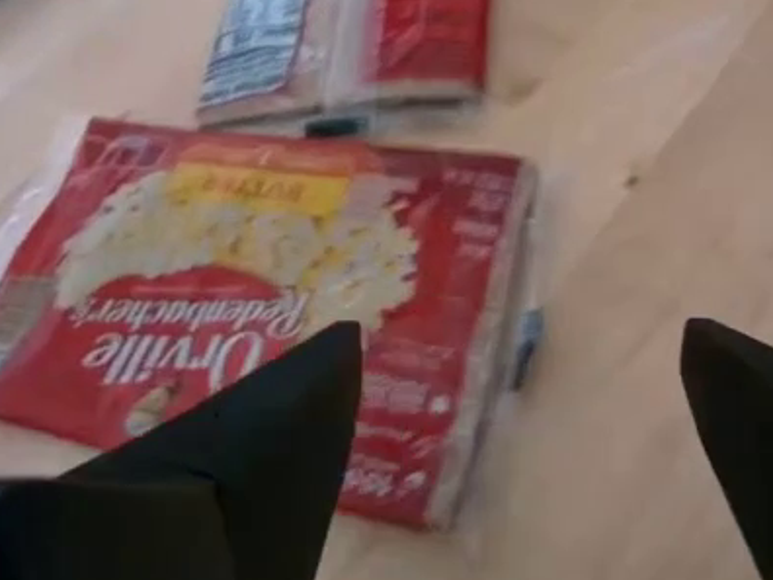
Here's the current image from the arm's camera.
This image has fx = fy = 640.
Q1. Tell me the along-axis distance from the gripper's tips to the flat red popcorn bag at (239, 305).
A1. Close to 6.0 centimetres.

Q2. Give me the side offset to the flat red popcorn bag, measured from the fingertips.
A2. I'd say 7.3 centimetres left.

